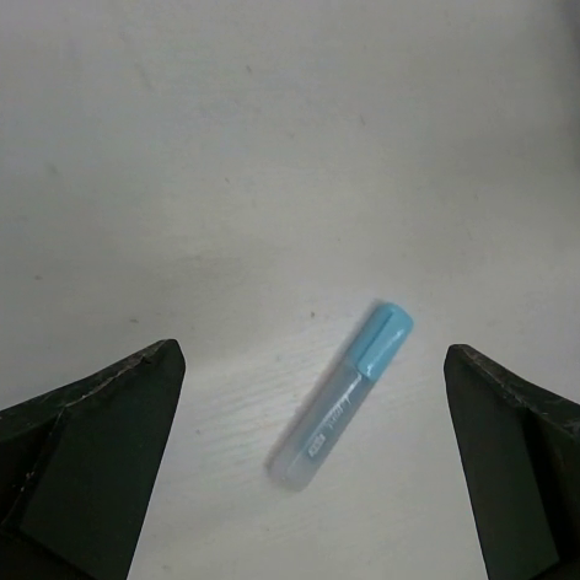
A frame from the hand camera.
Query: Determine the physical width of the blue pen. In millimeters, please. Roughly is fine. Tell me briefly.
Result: The real-world width of the blue pen is close to 23 mm.
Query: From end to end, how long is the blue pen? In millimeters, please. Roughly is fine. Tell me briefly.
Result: Along its longest axis, the blue pen measures 119 mm.
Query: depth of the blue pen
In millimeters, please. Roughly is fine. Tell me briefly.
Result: The blue pen lies at roughly 264 mm from the camera.
